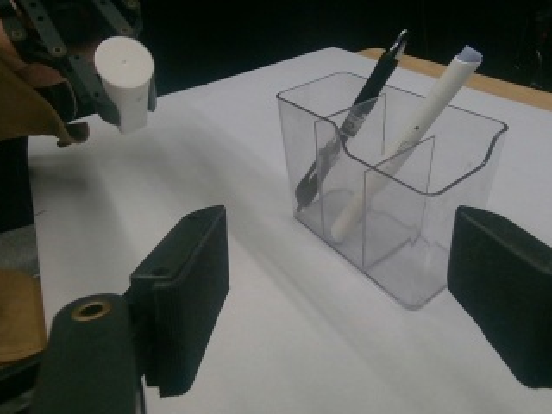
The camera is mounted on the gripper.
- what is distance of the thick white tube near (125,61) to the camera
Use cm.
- 18.8 centimeters
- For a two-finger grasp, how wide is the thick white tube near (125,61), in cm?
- 2.5 centimeters
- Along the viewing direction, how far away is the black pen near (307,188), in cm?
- 26.1 centimeters
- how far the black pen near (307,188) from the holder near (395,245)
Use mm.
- 79 millimeters
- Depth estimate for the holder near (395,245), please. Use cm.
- 20.7 centimeters
